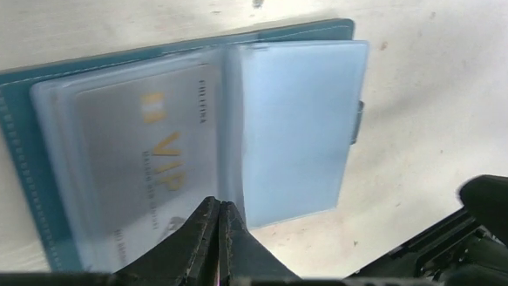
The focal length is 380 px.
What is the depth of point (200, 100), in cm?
15.5
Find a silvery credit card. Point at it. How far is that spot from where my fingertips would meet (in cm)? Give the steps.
Where the fingertips would meet: pixel (219, 209), depth ~ 14.9 cm
Silvery credit card: pixel (145, 118), depth ~ 14.4 cm
Ahead = object depth - fingertip depth = 14.4 - 14.9 = -0.5 cm
Right of the fingertips ~ -2.8 cm
Down from the fingertips ~ -3.5 cm
Straight-line distance = sqrt(ahead**2 + right**2 + down**2) = sqrt((-0.5)**2 + (-2.8)**2 + (-3.5)**2) = 4.5 cm
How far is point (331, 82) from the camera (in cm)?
17.0
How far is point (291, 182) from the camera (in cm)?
19.2
